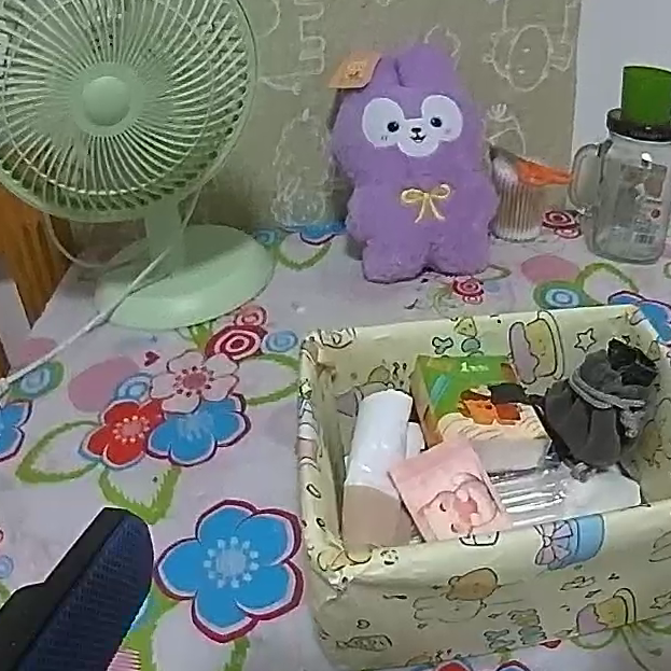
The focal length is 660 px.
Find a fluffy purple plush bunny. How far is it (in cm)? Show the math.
Pixel: (411, 148)
Opposite edges: (349, 176), (483, 150)
Apparent size = sqrt((483 - 349)^2 + (176 - 150)^2) = 136 px
Real size ≈ 12.5 cm
Distance from the camera = focal length * real size / apparent size = 660 * 12.5 / 136 = 60.7 cm
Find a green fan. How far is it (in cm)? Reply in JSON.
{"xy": [112, 66], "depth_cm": 37.5}
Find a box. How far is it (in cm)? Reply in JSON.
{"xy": [405, 605], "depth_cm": 24.4}
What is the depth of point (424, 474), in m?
0.30
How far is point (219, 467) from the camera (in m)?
0.40
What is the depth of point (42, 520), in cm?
35.5
